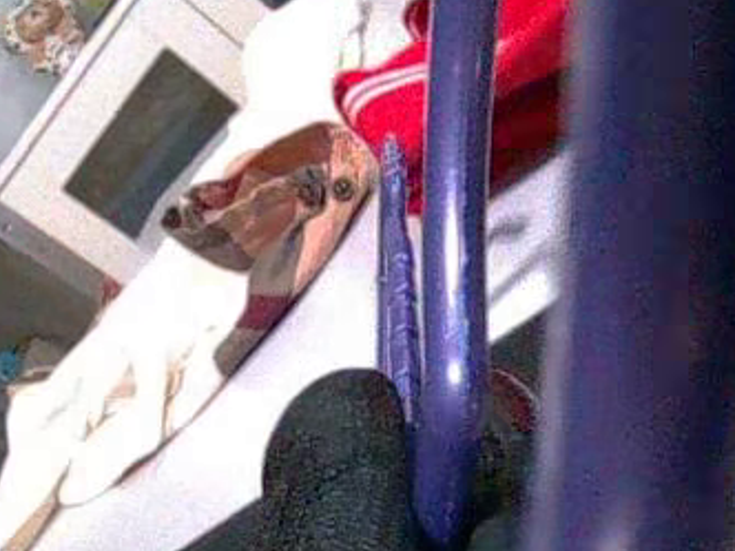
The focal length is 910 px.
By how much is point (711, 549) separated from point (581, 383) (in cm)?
1.5

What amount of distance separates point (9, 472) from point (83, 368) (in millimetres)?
93

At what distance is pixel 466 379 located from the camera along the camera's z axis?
7.4cm

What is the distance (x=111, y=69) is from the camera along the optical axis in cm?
124.0

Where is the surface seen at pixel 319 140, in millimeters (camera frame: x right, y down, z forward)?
(-27, -72, 493)

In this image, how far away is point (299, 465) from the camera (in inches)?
2.92

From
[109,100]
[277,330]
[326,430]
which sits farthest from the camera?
[109,100]

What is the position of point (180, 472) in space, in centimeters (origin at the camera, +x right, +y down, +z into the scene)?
(-9.3, 9.7, 43.2)

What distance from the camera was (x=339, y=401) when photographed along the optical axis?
82 millimetres

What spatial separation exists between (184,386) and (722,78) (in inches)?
17.86

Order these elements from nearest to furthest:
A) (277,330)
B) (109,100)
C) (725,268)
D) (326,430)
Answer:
(725,268)
(326,430)
(277,330)
(109,100)

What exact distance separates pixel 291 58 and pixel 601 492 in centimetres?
74.3

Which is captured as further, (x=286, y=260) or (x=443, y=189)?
(x=286, y=260)

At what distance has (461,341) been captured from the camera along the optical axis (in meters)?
0.075

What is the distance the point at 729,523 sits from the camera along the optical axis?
6.1 cm

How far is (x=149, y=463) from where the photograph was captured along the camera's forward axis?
0.481m

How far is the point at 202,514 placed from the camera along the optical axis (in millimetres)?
371

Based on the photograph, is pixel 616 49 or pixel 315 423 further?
pixel 315 423

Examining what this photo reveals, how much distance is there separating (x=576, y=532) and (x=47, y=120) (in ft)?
4.144

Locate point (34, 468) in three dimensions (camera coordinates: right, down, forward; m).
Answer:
(-0.234, 0.134, 0.610)

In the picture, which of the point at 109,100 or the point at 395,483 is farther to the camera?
the point at 109,100

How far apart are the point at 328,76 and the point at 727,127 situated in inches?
26.16

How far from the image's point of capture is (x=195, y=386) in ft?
1.537
